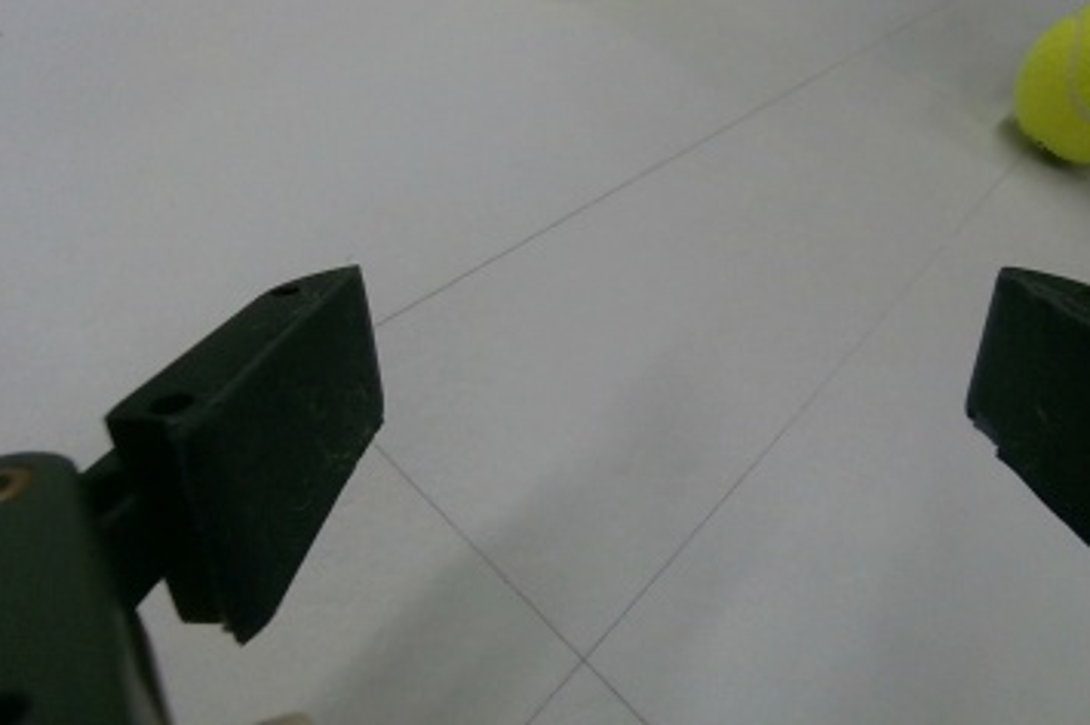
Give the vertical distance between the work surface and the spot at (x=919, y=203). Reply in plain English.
Its height is 0.0 centimeters.
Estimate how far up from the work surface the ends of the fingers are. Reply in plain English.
The drop is 5.9 centimeters.
